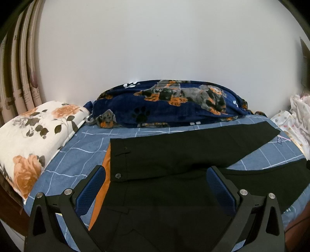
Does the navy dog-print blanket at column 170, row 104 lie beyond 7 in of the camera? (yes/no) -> Yes.
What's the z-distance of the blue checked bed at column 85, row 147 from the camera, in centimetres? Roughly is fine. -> ~39 cm.
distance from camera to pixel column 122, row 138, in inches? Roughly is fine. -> ~16 in.
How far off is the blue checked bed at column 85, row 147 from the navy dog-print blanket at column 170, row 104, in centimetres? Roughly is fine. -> ~38 cm.
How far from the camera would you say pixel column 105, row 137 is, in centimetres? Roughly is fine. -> ~44 cm.
